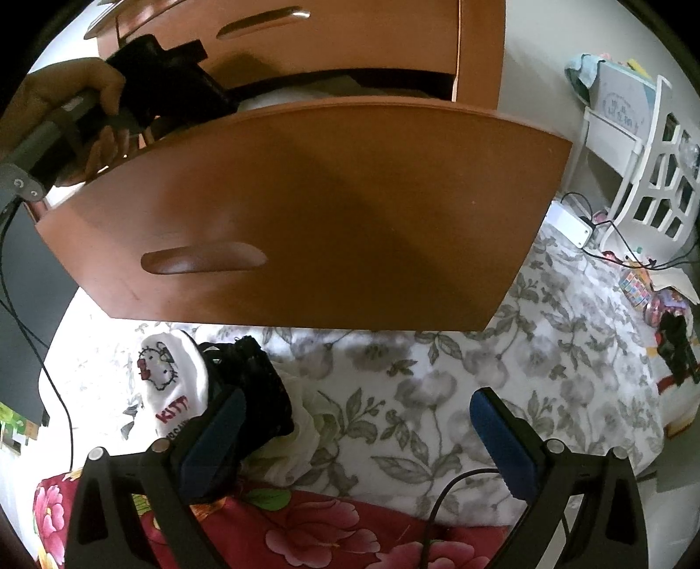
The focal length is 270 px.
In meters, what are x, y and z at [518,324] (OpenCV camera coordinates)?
(0.225, 0.050, 0.308)

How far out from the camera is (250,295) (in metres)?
0.164

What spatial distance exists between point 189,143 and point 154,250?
0.082 meters

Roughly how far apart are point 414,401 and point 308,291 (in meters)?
0.181

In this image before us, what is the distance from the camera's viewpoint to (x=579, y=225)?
384mm

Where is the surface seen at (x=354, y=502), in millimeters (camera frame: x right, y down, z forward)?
(3, 169, 160)

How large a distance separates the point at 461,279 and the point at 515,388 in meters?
0.213

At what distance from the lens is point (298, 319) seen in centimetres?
18.2

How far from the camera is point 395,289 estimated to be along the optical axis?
0.150 m

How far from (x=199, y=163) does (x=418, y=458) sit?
0.288 meters

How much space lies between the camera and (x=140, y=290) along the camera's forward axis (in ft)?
0.554

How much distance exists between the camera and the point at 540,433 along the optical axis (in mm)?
213

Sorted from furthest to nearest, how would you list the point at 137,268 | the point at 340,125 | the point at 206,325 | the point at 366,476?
the point at 206,325
the point at 366,476
the point at 137,268
the point at 340,125

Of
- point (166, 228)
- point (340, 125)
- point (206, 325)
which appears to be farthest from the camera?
point (206, 325)

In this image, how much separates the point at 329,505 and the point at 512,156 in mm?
233

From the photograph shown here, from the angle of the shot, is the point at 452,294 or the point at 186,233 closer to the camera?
the point at 186,233

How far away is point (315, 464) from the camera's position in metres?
0.222

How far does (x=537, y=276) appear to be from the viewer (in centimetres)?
36.0

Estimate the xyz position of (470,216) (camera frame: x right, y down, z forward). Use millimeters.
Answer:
(53, -31, 108)

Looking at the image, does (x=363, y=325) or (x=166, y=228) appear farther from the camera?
(x=363, y=325)

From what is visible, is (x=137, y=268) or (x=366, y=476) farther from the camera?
(x=366, y=476)

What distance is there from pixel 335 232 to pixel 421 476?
0.237m

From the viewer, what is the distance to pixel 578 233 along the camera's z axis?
39.2cm
